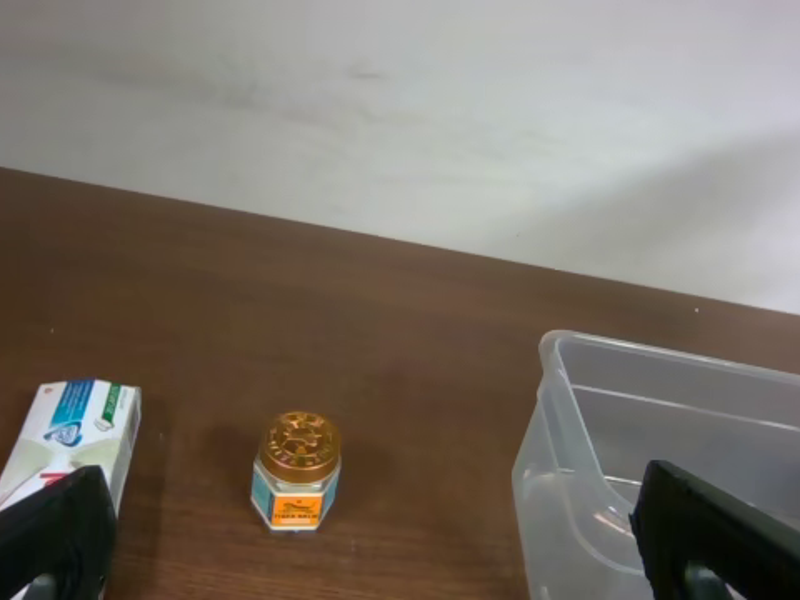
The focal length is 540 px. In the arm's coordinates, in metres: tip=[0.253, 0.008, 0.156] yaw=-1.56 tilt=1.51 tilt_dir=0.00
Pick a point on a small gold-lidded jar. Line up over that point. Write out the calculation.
Small gold-lidded jar: pixel (299, 457)
Where the gripper would land: below the image
Gap right in the image ≈ -0.016 m
Gap up in the image ≈ 0.119 m
Image right, in the arm's axes = (cos(yaw), sin(yaw)) = (cos(-1.56), sin(-1.56)) = (0.011, -1.000)
Image up, in the arm's axes = (-sin(yaw), cos(yaw)) = (1.000, 0.011)
Move = gap right * image right + gap up * image up = -0.016 * (0.011, -1.000) + 0.119 * (1.000, 0.011) = (0.119, 0.017) m
New position = tip + move = (0.253, 0.008) + (0.119, 0.017) = (0.372, 0.025) m
Length of the move = sqrt(0.119^2 + 0.017^2) = 0.120 m
Lined up to begin with (within 0.02 m)? 0.120 >= 0.02, so no
